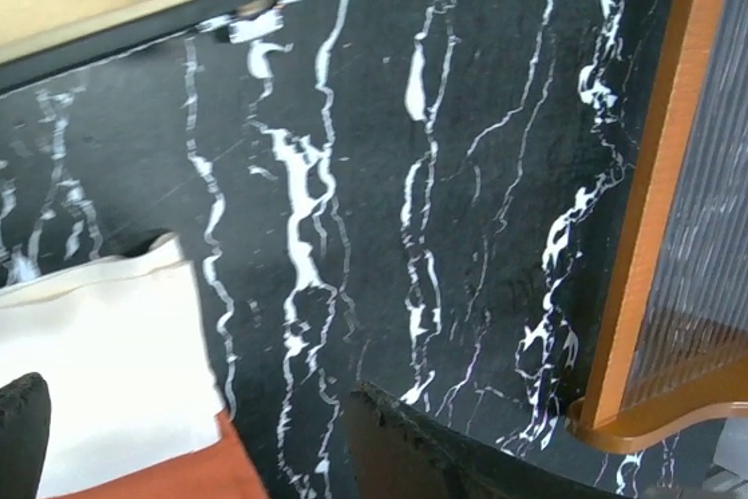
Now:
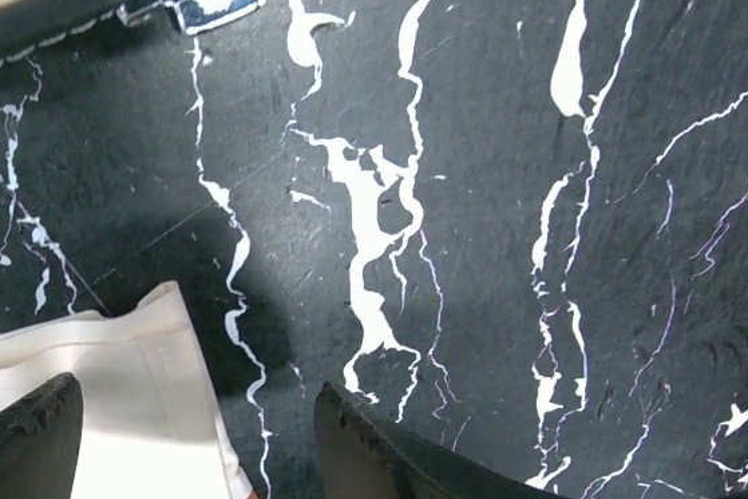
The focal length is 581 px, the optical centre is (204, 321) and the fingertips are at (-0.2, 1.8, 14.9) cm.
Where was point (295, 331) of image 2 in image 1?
[252, 273]
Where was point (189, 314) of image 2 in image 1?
[184, 256]
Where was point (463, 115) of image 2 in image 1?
[357, 117]
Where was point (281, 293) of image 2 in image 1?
[244, 243]
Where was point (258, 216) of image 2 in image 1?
[229, 183]
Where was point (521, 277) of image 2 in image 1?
[395, 232]
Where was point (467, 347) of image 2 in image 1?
[365, 285]
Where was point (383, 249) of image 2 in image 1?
[309, 210]
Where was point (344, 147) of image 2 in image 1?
[284, 136]
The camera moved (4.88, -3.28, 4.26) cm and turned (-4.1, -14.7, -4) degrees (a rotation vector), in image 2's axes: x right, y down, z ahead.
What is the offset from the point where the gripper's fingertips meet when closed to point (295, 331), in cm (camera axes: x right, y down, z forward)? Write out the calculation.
Match in image 1: (252, 273)
Lens distortion: small
With the camera's turn undone = (252, 273) rotated by (4.1, 14.7, 4) degrees = (415, 236)
Shift in x = 415 - 295 = 120 px
Pixels from centre = 415 - 204 = 211 px
Depth = (focal length * move right - pixels from centre * move ahead) / shift = (581 * 4.88 - 211 * 4.26) / 120 = (2835.28 - 898.86) / 120 = 1936.42 / 120 = 16.1 cm
Right of the camera = (x - centre x) * depth / focal length = (295 - 204) * 16.1 / 581 = 2.5 cm
Down from the camera = (y - centre y) * depth / focal length = (331 - 321) * 16.1 / 581 = 0.3 cm
Offset = (right, down, depth) - fingertips = (2.5, 0.3, 16.1) - (-0.2, 1.8, 14.9) = (2.7, -1.5, 1.2) cm
Between the fingers? no
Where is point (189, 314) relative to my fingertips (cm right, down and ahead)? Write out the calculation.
Match in image 1: (184, 256)
Lens distortion: small
With the camera's turn undone = (184, 256) rotated by (4.1, 14.7, 4) degrees = (342, 215)
Shift in x = 342 - 189 = 153 px
Pixels from centre = 342 - 204 = 138 px
Depth = (focal length * move right - pixels from centre * move ahead) / shift = (581 * 4.88 - 138 * 4.26) / 153 = (2835.28 - 587.88) / 153 = 2247.4 / 153 = 14.7 cm
Right of the camera = (x - centre x) * depth / focal length = (189 - 204) * 14.7 / 581 = -0.4 cm
Down from the camera = (y - centre y) * depth / focal length = (314 - 321) * 14.7 / 581 = -0.2 cm
Offset = (right, down, depth) - fingertips = (-0.4, -0.2, 14.7) - (-0.2, 1.8, 14.9) = (-0.2, -2.0, -0.2) cm
Between the fingers? maybe
